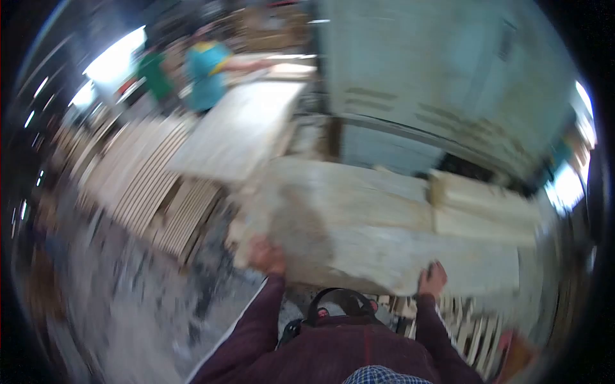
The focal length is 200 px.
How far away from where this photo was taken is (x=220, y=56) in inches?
47.66

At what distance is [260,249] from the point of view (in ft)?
2.017

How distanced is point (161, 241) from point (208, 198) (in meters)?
0.523

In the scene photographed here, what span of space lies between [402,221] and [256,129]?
30.32 inches

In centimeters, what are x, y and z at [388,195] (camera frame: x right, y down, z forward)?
(33.2, 0.6, 70.2)

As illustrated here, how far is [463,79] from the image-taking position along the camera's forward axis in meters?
0.383

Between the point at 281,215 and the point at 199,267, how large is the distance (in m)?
1.215

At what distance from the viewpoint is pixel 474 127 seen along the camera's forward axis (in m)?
0.479

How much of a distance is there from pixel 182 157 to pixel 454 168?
1.517 meters

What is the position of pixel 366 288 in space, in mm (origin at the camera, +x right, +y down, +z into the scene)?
(202, 294, 540)

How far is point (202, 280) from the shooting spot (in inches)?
54.56

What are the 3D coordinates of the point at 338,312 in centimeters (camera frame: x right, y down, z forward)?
(25.1, 80.2, 114.2)

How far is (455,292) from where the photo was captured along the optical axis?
1.483ft

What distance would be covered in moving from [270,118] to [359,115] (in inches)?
17.99

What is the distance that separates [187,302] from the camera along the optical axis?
50.78 inches

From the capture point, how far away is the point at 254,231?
0.653 meters

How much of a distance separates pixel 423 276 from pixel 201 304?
1579mm

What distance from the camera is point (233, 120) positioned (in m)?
1.006
